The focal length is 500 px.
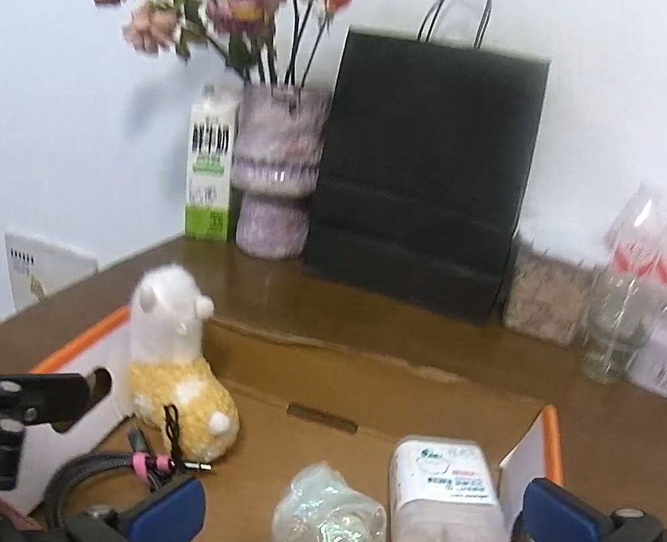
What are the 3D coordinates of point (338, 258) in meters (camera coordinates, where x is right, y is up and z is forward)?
(0.007, 0.016, 0.650)

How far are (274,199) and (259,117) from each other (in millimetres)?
117

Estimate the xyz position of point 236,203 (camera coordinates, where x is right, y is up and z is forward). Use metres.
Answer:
(-0.146, 0.104, 0.745)

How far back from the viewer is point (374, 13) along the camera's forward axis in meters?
0.644

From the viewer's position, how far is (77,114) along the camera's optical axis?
3.090ft

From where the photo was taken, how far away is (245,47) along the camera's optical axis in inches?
24.25

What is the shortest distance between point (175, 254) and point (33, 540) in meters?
0.644

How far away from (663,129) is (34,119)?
1.248 metres

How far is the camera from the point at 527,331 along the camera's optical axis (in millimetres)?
578

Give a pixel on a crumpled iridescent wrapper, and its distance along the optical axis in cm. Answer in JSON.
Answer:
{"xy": [331, 526], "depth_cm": 23.0}

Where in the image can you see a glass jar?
(615, 336)

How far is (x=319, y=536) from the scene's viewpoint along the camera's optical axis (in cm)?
22.6

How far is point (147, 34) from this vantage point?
0.545 meters

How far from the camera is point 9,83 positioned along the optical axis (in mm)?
1022

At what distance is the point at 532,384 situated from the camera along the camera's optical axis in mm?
479

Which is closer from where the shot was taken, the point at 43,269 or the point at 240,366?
the point at 240,366

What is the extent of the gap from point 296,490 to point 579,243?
48.0 cm

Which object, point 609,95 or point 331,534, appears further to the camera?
point 609,95

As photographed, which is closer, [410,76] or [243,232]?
[410,76]
